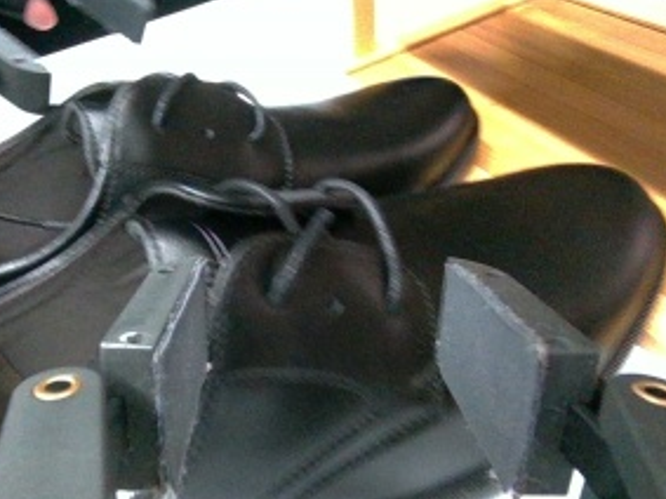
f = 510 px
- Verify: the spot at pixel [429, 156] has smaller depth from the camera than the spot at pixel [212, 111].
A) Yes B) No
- B) No
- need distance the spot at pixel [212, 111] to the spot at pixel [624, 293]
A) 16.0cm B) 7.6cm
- A) 16.0cm
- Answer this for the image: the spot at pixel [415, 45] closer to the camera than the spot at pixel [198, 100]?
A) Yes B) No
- B) No
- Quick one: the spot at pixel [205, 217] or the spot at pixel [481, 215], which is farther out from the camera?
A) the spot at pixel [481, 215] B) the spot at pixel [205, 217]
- A) the spot at pixel [481, 215]
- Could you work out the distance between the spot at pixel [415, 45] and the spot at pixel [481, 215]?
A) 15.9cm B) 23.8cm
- B) 23.8cm
